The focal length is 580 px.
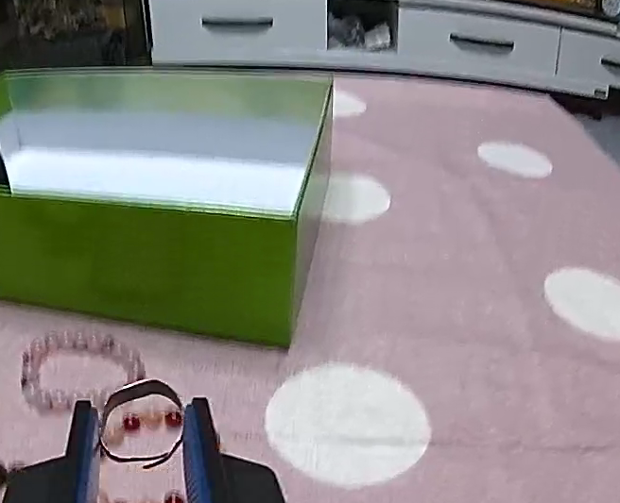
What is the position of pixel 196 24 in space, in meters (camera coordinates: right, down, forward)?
(-0.350, -0.769, 1.834)

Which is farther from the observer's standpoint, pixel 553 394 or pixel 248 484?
pixel 553 394

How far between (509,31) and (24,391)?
78.32 inches

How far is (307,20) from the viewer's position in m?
1.840

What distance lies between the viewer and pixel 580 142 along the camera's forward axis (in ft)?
1.814

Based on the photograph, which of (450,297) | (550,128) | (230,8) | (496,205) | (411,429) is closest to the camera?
(411,429)

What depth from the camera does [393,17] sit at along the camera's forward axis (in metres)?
1.870

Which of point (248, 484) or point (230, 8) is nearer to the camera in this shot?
point (248, 484)

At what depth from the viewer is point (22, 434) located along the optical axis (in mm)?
220

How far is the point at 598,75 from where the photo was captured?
1.904 meters

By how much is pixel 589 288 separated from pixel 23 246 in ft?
1.101

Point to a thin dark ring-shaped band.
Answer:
[140,423]

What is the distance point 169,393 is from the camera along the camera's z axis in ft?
0.812

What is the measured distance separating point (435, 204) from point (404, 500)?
24.7 centimetres

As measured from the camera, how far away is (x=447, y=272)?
347mm

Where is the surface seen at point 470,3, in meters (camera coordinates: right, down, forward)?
(0.583, -0.815, 1.795)

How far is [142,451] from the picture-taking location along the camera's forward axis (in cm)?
22.3

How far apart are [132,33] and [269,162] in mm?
1807
